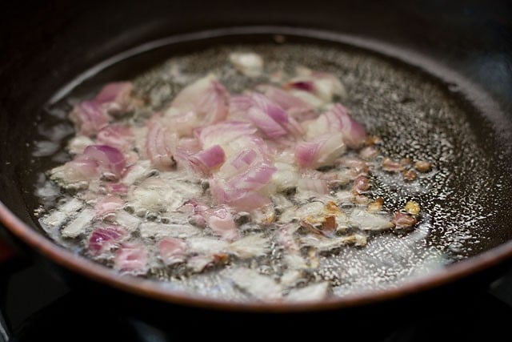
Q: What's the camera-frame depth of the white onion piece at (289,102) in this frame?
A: 346 mm
